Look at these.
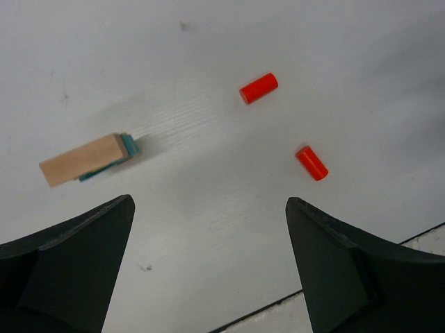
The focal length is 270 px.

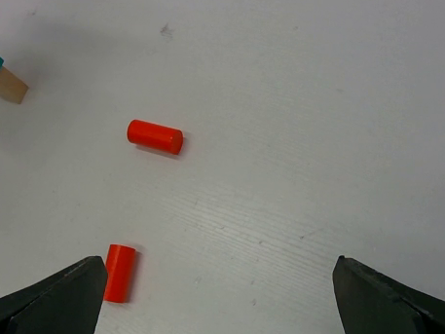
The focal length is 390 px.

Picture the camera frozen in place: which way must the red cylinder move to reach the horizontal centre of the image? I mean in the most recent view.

Right.

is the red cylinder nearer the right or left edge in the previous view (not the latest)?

Right.

